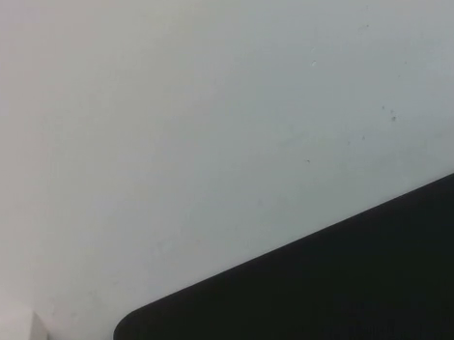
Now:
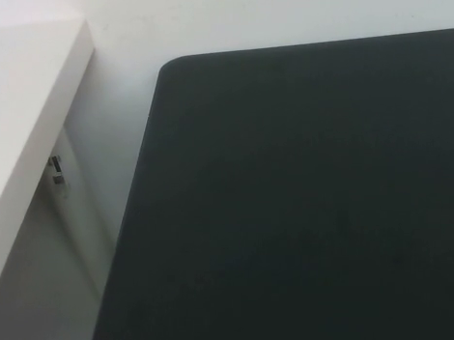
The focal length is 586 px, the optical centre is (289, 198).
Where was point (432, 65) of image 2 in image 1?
[351, 257]
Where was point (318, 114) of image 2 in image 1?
[268, 338]
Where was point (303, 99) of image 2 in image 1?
[251, 325]
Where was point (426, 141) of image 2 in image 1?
[369, 338]
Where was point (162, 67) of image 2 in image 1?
[115, 330]
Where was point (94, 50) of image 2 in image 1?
[48, 335]
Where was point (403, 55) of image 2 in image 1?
[324, 254]
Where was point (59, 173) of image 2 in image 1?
out of view
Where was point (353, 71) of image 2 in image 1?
[286, 283]
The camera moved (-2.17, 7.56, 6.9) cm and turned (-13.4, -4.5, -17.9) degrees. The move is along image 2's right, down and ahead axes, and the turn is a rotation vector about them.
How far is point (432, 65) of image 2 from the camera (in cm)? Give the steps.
Same point in image 1: (351, 257)
Lens distortion: small
Without the rotation = (351, 257) rotated by (13.4, 4.5, 17.9) degrees = (397, 145)
Disparity in y = 145 - 65 = 80 px
Pixels from centre = 145 - 198 = -53 px
Depth = (focal length · move down - pixels from centre · move ahead) / disparity = (586 · 7.56 - (-53) · 6.9) / 80 = (4430.16 - (-365.7)) / 80 = 4795.86 / 80 = 59.9 cm
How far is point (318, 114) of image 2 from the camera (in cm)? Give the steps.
Same point in image 1: (268, 338)
Lens distortion: small
Without the rotation = (268, 338) rotated by (13.4, 4.5, 17.9) degrees = (294, 195)
Disparity in y = 195 - 114 = 81 px
Pixels from centre = 195 - 198 = -3 px
Depth = (focal length · move down - pixels from centre · move ahead) / disparity = (586 · 7.56 - (-3) · 6.9) / 81 = (4430.16 - (-20.7)) / 81 = 4450.86 / 81 = 54.9 cm
